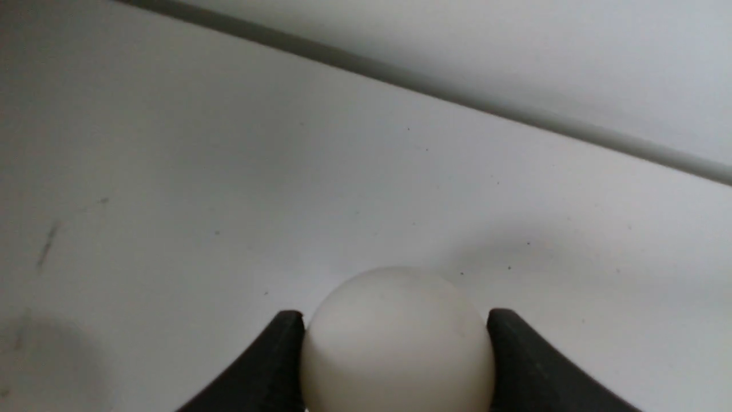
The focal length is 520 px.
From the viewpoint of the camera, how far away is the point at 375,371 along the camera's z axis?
0.105m

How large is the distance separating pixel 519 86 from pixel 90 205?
0.129 metres

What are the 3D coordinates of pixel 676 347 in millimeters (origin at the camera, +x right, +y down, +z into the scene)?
(87, 38, 152)

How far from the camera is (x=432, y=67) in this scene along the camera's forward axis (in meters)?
0.158

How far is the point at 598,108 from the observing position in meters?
0.159

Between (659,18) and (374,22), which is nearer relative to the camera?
(659,18)

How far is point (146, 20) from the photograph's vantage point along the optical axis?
0.152 metres

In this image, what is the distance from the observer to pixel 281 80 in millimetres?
153

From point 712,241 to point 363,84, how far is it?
0.377ft

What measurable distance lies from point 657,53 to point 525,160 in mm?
44

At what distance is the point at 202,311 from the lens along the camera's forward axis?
14.3 cm

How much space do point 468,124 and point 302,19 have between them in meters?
0.059

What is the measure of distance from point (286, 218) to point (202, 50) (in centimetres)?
5.5

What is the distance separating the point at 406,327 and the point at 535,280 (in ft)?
0.185

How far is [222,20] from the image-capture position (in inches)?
6.13

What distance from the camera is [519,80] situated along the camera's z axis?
0.160 metres

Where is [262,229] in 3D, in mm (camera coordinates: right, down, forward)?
(-32, 4, 147)

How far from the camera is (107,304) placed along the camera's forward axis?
142 millimetres

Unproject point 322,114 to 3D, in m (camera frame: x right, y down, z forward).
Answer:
(-0.016, -0.030, 0.152)

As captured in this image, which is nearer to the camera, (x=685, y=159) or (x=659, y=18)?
(x=659, y=18)
